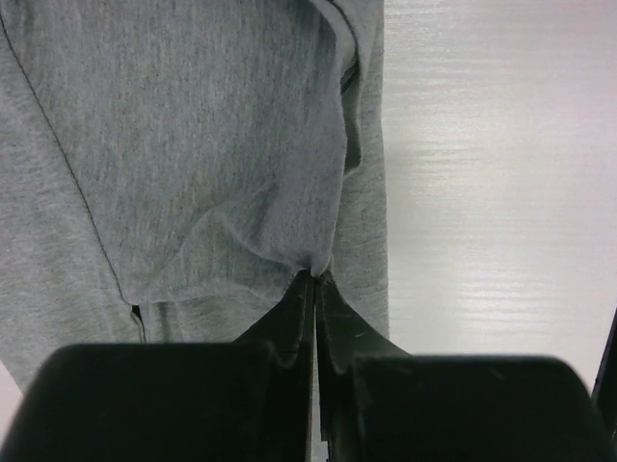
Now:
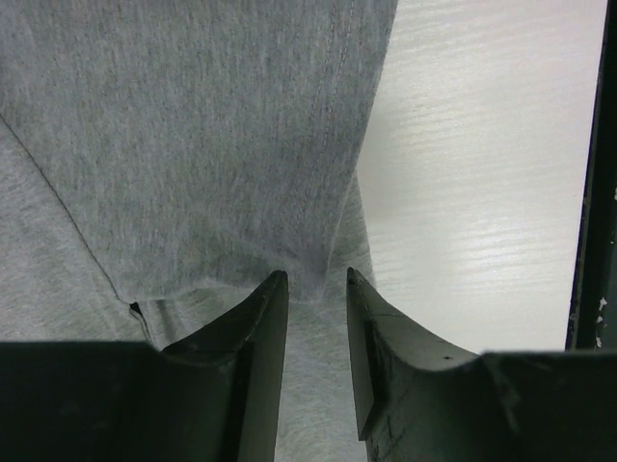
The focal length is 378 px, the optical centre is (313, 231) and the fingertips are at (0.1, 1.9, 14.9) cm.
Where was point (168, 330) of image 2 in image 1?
[165, 340]
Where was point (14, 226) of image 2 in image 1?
[27, 209]
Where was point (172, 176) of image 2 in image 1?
[197, 179]
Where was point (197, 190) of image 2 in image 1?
[221, 195]
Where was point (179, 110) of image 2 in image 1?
[217, 113]
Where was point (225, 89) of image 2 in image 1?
[266, 97]
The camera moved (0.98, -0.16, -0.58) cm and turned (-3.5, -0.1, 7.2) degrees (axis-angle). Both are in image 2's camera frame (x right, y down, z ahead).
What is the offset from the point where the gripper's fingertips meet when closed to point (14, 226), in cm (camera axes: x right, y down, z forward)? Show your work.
Same point in image 1: (27, 209)
Lens distortion: small
Without the rotation = (27, 209) rotated by (3.5, 0.1, -7.2) degrees = (25, 222)
Parallax in x = 25 − 14 = 11 px
Pixels from centre = 25 − 313 = -288 px
Depth = (focal length × move right − pixels from centre × move ahead) / parallax = (378 × 0.98 − (-288) × (-0.58)) / 11 = (370.44 − 167.04) / 11 = 203.4 / 11 = 18.5 cm
Right of the camera ≈ -14.8 cm
Down from the camera ≈ -0.2 cm
From the fingertips = (right, down, depth) − fingertips = (-14.8, -0.2, 18.5) − (0.1, 1.9, 14.9) = (-14.9, -2.1, 3.6) cm
Would the fingertips close on that exact spot? no
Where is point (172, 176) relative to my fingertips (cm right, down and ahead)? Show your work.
Same point in image 1: (197, 179)
Lens distortion: small
Without the rotation = (197, 179) rotated by (3.5, 0.1, -7.2) degrees = (190, 170)
Parallax in x = 190 − 172 = 18 px
Pixels from centre = 190 − 313 = -123 px
Depth = (focal length × move right − pixels from centre × move ahead) / parallax = (378 × 0.98 − (-123) × (-0.58)) / 18 = (370.44 − 71.34) / 18 = 299.1 / 18 = 16.6 cm
Right of the camera = (x − centre x) × depth / focal length = (172 − 313) × 16.6 / 378 = -6.2 cm
Down from the camera = (y − centre y) × depth / focal length = (176 − 231) × 16.6 / 378 = -2.4 cm
From the fingertips = (right, down, depth) − fingertips = (-6.2, -2.4, 16.6) − (0.1, 1.9, 14.9) = (-6.3, -4.3, 1.7) cm
Would the fingertips close on that exact spot? no
